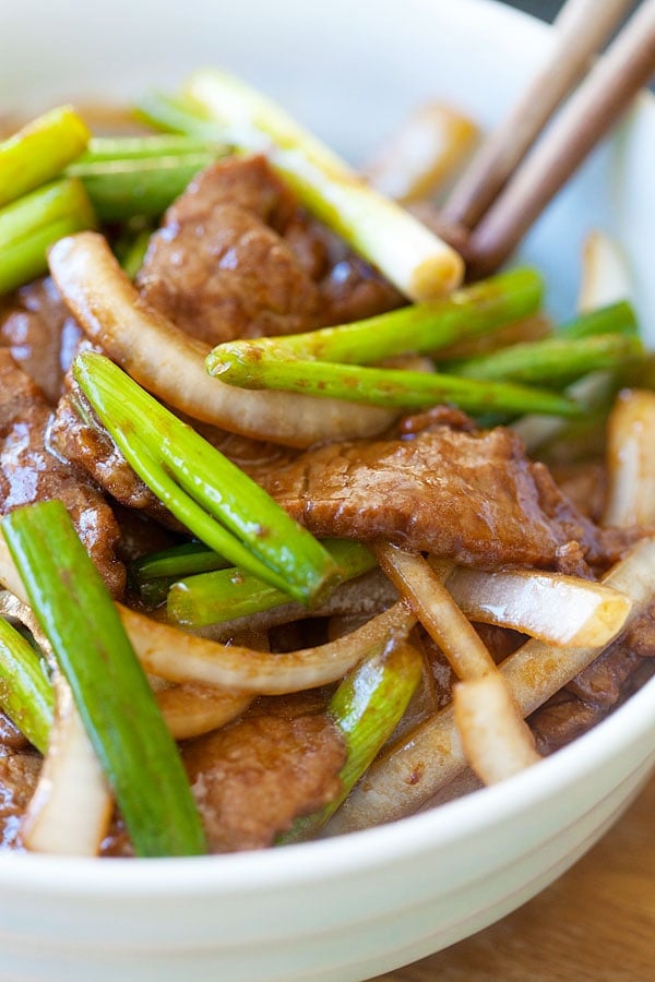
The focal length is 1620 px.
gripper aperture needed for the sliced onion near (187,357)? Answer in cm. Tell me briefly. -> roughly 0.9 cm
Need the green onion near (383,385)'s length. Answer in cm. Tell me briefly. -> Looks like 5.3 cm.
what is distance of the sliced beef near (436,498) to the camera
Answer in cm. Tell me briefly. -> Looks like 21.5 cm.
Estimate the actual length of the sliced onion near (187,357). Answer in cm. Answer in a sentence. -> I'd say 5.1 cm.
